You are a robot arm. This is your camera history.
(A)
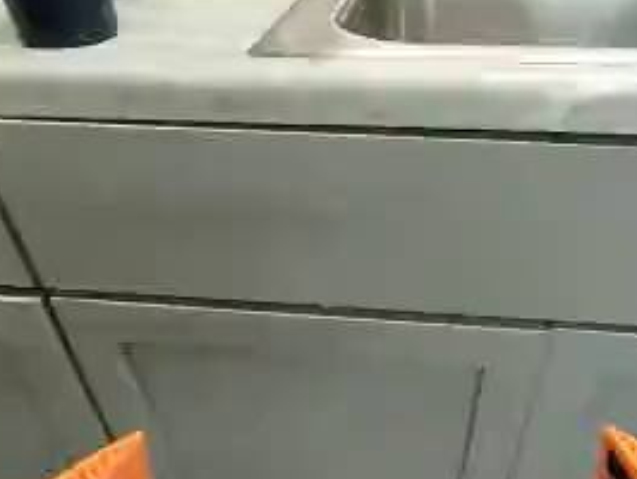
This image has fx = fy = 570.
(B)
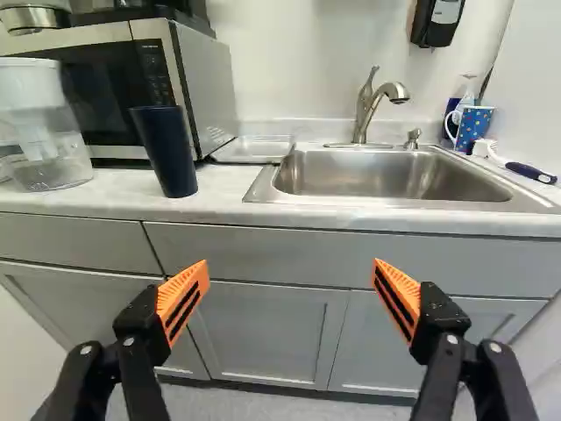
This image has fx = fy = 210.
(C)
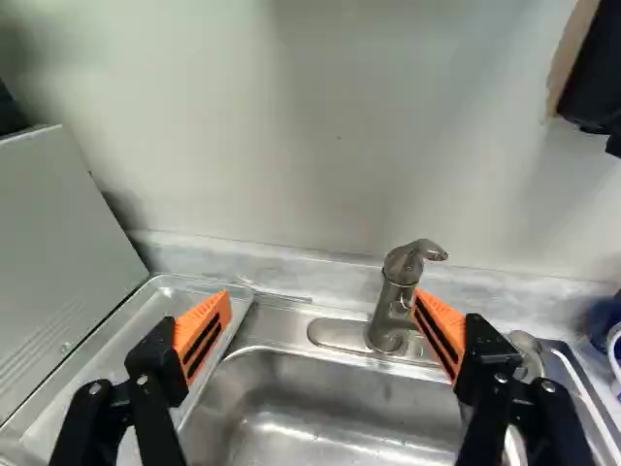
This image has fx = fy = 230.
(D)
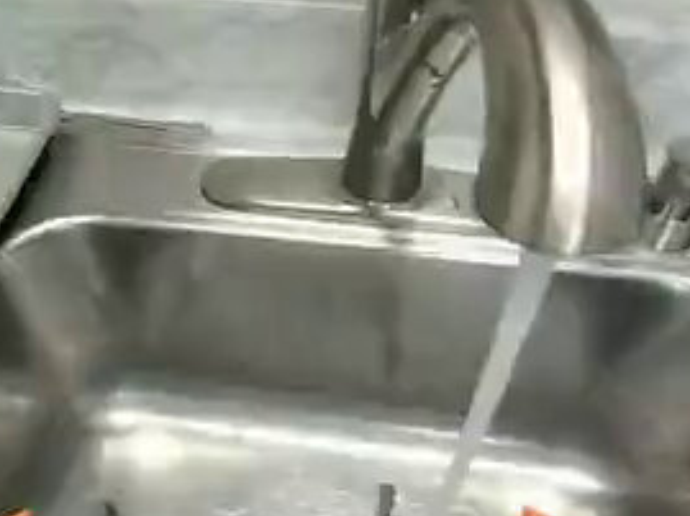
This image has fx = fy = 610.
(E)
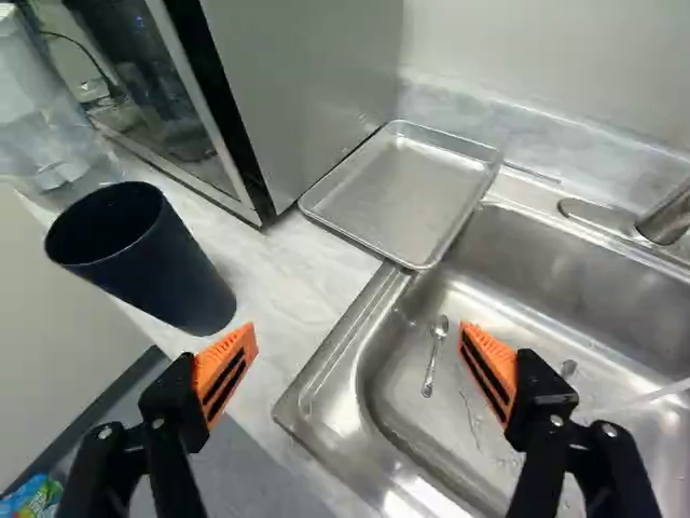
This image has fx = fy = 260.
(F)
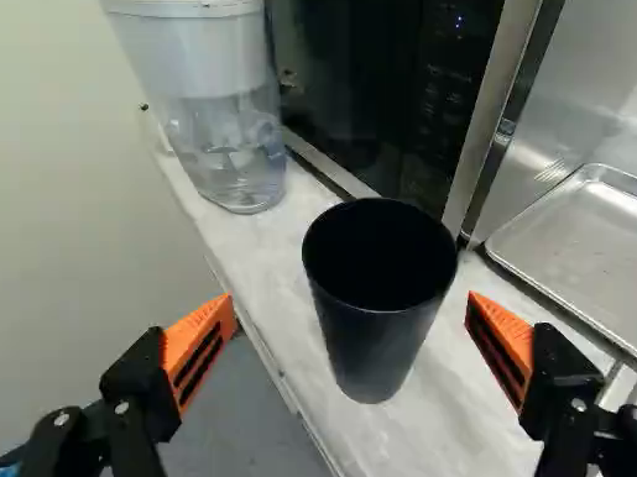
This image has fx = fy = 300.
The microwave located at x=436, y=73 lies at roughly 22.1 cm from the camera.
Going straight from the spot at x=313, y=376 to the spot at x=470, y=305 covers 17.6 cm.
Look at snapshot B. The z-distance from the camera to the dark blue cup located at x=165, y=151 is 38.8 cm.
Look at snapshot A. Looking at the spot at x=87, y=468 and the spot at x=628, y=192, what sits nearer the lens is the spot at x=87, y=468.
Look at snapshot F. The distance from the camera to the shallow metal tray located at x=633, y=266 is 33.0 cm.
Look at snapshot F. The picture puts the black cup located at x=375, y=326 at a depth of 14.8 cm.
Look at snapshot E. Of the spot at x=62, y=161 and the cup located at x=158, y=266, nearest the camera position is the cup located at x=158, y=266.
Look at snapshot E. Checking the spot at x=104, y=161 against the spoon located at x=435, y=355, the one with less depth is the spot at x=104, y=161.
